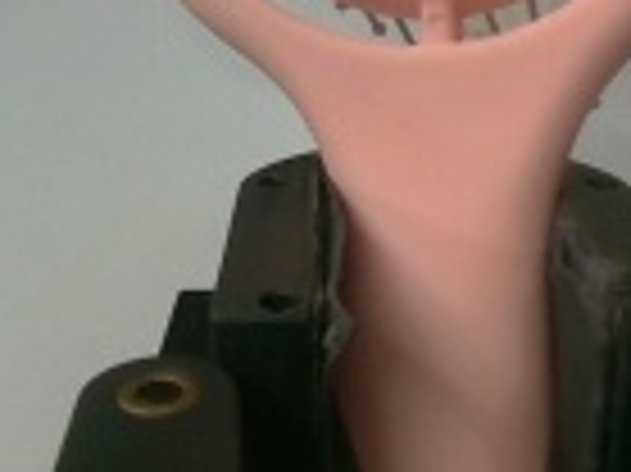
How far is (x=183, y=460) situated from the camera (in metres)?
0.063

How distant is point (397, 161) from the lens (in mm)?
80

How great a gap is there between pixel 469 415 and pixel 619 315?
18 millimetres

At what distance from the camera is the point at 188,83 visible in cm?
32.5

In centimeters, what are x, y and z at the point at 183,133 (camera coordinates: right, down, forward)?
(-4.1, -3.2, 30.5)

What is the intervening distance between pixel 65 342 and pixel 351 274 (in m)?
0.187

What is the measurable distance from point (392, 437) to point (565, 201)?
0.025 m

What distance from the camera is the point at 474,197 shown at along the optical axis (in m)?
0.080

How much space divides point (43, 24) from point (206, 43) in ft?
0.294

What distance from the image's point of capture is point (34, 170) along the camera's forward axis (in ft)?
1.049

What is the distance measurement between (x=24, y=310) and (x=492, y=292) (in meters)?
0.212

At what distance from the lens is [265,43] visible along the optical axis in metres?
0.085

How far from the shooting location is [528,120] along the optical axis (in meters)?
0.079

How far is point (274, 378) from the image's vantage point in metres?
0.072

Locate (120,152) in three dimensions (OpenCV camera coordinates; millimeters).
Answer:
(-61, -27, 310)

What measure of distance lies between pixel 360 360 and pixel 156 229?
0.649 feet

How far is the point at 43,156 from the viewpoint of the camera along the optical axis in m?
0.324

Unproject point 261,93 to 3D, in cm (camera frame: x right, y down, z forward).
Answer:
(-1.7, -4.5, 30.7)
